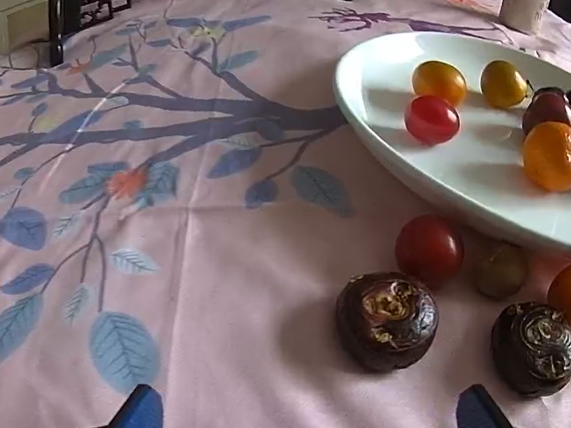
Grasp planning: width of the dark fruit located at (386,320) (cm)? 3.9 cm
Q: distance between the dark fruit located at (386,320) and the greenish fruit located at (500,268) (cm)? 6.2 cm
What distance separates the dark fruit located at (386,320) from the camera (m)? 0.149 m
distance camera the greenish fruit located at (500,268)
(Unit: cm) 16.9 cm
